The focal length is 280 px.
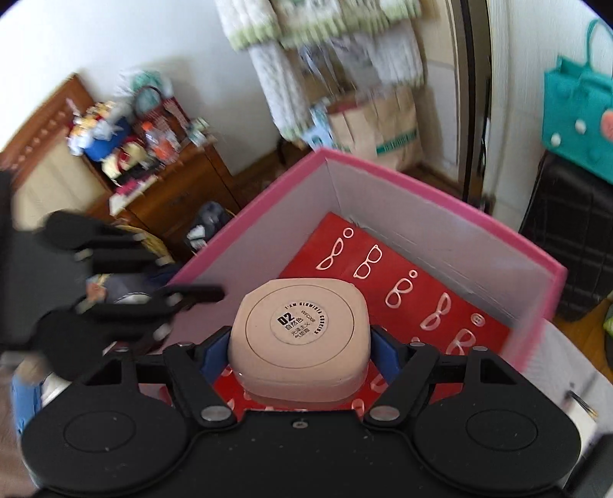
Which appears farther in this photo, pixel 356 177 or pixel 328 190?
pixel 328 190

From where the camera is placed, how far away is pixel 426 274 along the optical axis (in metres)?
0.23

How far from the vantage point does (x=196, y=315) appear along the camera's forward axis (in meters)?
0.22

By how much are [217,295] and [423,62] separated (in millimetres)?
1070

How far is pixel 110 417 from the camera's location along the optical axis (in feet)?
0.15

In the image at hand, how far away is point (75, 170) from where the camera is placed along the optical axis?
0.85 metres

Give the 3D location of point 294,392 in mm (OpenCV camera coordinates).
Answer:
(-2, 49, 104)

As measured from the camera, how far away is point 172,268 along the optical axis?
0.20 meters

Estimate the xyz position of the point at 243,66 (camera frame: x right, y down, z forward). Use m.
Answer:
(-0.261, -0.937, 1.070)

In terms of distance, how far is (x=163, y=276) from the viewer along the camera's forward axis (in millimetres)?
191

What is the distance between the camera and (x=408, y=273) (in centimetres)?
23.2

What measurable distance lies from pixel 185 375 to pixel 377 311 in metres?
0.18

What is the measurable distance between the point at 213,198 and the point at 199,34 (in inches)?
30.18

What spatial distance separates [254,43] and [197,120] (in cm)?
58.3

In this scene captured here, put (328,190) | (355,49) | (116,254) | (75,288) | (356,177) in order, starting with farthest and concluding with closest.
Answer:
1. (355,49)
2. (328,190)
3. (356,177)
4. (116,254)
5. (75,288)

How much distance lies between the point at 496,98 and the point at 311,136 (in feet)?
2.47

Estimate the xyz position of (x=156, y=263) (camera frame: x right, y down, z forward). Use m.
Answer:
(-0.103, -0.003, 0.188)

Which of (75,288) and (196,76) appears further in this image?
(196,76)

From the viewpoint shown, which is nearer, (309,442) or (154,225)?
(309,442)

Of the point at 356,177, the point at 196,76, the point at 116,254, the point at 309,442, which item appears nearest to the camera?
the point at 309,442

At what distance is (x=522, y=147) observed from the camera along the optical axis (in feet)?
2.00

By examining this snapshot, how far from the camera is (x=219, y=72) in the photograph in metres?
1.04

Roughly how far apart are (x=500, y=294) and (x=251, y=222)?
19.9cm
